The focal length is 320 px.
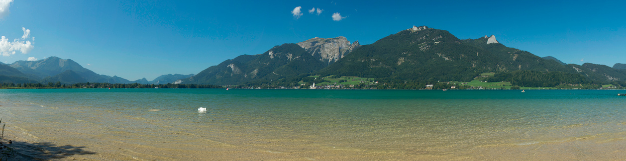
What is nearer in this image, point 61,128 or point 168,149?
point 168,149

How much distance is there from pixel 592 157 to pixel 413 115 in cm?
1748

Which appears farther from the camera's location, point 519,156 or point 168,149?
point 168,149

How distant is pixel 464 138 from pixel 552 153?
420 centimetres

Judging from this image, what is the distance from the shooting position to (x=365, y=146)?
13137mm

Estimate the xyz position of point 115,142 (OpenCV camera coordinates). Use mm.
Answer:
(-7664, 2503, 14811)

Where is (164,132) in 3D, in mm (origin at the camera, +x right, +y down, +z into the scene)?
(-7122, 2626, 17996)

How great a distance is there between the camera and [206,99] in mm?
63271

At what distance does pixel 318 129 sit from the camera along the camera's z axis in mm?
18824

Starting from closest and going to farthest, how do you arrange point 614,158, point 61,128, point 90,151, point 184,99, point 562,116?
point 614,158
point 90,151
point 61,128
point 562,116
point 184,99

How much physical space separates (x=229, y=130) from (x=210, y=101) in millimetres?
37965

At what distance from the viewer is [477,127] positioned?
18.2 m

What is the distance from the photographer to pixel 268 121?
2371cm

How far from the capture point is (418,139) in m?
14.5

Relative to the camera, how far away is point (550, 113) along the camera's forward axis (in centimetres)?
2671

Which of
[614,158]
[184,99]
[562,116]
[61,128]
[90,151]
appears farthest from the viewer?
[184,99]

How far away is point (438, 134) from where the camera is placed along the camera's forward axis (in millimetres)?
15987

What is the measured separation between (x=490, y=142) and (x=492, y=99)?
55605 mm

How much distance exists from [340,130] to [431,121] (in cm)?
810

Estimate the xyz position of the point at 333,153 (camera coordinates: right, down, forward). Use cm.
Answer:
(91, 269, 1193)

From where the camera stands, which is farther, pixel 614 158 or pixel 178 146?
pixel 178 146

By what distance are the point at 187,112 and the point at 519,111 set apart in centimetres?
3240

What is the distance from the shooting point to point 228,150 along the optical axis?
12.9 metres
